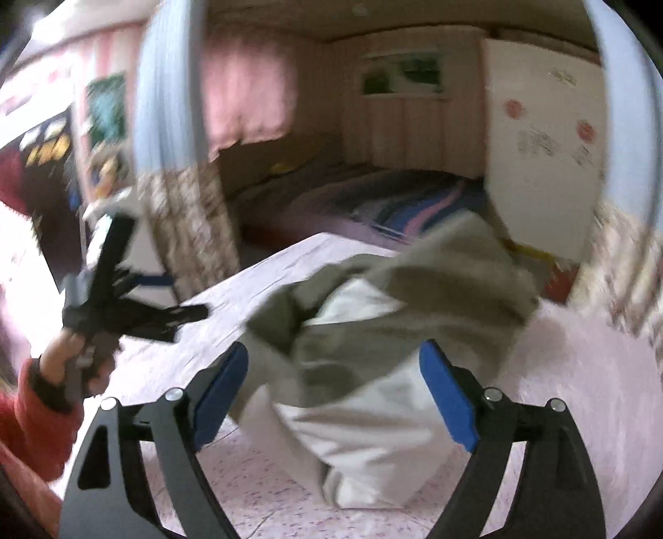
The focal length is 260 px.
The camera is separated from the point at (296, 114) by 9 feet.
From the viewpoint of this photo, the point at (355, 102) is 10 feet away.
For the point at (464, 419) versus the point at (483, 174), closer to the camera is the point at (464, 419).
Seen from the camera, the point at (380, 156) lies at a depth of 11 feet.
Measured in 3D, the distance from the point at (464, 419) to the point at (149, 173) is 6 feet.
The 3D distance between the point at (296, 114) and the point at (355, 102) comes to 3 feet.
